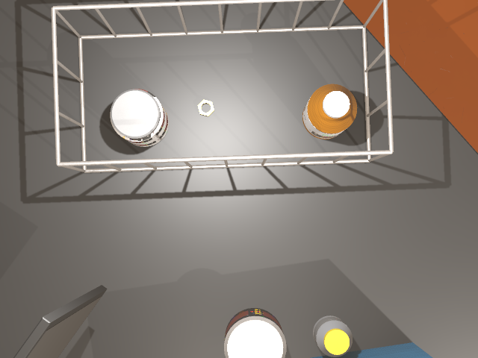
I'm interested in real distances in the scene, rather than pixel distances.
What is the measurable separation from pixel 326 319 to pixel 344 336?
6.2cm

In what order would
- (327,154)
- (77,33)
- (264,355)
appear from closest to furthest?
(327,154) < (264,355) < (77,33)

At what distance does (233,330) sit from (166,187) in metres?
0.221

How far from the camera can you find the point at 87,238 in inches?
51.93

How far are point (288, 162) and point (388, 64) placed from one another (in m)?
0.238

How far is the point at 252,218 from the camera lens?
1320 millimetres

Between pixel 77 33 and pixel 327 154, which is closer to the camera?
pixel 327 154

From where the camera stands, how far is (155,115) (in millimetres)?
1197

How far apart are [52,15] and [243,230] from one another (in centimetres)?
37.7

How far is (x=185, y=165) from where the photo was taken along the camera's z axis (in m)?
1.317

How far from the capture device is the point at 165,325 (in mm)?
1316

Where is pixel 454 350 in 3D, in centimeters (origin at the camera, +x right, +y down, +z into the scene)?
(27.7, 22.1, 131.4)

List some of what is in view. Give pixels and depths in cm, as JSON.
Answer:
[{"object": "bottle", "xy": [332, 336], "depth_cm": 122.0}, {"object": "jar", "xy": [139, 117], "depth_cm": 119.7}]

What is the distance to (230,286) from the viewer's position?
131.7cm

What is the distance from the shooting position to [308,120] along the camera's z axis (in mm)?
1238

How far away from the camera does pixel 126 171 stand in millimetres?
1317

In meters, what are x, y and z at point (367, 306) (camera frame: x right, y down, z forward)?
(0.165, 0.164, 1.316)

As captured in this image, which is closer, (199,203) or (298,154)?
(298,154)
